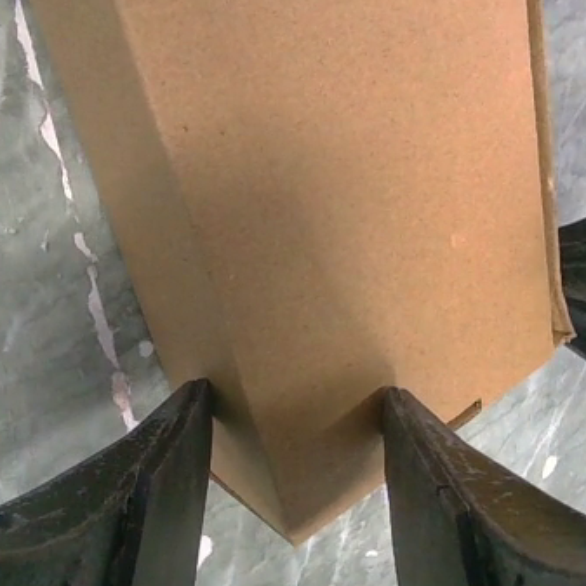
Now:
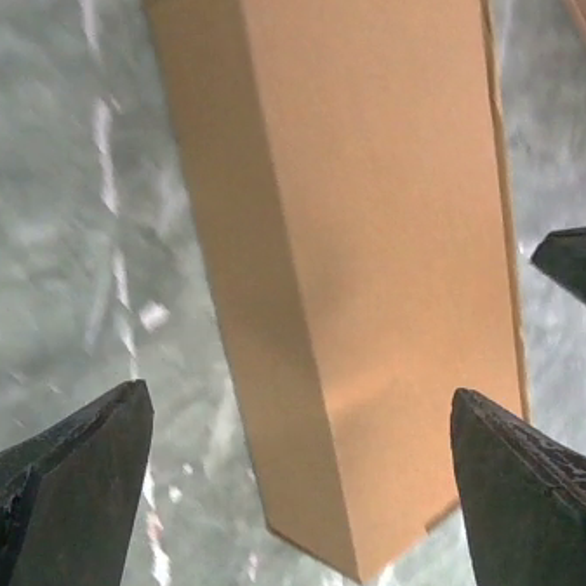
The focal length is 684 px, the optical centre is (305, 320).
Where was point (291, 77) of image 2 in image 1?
out of view
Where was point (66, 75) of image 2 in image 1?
out of view
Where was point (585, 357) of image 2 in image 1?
out of view
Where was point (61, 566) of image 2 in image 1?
on the gripper
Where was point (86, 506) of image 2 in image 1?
on the gripper
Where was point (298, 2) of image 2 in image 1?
out of view
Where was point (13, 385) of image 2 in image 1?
out of view
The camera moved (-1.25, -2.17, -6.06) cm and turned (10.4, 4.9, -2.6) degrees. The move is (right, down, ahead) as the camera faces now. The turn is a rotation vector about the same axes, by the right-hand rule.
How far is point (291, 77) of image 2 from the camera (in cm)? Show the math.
In image 1: out of view, so can't triangulate
Depth by eye ~ 16.9 cm
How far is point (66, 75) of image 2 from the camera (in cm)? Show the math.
In image 1: out of view, so can't triangulate
Depth by eye ~ 18.5 cm
